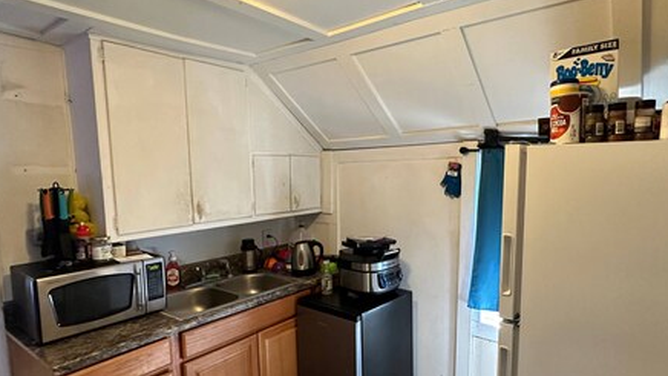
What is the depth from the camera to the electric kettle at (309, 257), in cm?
265.0
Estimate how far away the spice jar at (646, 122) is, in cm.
96.2
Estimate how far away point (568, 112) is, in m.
1.087
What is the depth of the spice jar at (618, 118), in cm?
100.2
